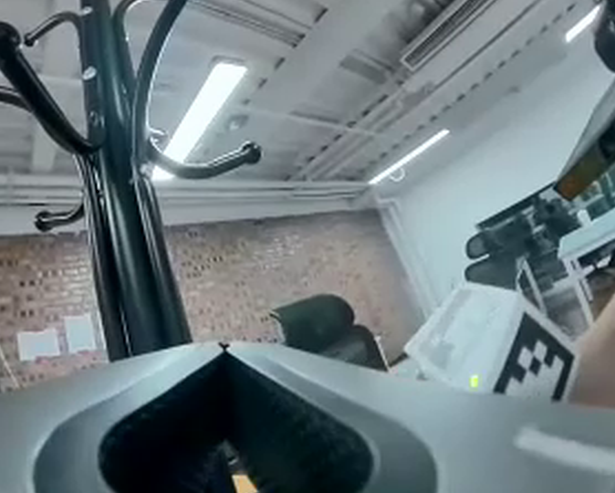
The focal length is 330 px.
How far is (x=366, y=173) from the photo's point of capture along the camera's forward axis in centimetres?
486.6

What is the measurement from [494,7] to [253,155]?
3124mm

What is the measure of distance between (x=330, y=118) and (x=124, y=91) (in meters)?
3.560

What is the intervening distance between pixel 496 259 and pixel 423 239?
8.796 ft

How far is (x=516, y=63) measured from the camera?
12.324ft

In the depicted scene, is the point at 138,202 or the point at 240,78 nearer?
the point at 138,202

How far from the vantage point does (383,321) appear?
16.115ft

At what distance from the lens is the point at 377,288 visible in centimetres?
510.5

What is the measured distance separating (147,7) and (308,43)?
1229 millimetres

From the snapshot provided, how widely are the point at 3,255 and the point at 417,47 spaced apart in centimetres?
383.5

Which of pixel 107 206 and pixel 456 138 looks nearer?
pixel 107 206

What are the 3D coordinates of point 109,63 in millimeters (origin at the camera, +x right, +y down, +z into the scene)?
(-163, -154, 219)

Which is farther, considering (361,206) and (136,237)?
(361,206)

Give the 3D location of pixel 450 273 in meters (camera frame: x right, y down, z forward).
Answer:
(2.106, 0.423, 5.057)

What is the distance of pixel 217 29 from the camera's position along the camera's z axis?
1.808m

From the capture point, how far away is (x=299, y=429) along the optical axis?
0.084 m

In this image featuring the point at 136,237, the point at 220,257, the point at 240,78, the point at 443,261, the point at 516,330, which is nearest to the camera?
the point at 516,330

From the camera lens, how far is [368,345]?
4.127 feet

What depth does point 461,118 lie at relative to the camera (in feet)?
14.522

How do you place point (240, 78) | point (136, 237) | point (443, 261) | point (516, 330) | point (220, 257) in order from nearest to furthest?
point (516, 330), point (136, 237), point (240, 78), point (220, 257), point (443, 261)

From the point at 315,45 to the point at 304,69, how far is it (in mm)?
203

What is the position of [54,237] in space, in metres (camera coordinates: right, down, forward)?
(-2.064, 0.006, 2.262)

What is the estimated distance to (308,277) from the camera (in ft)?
13.768
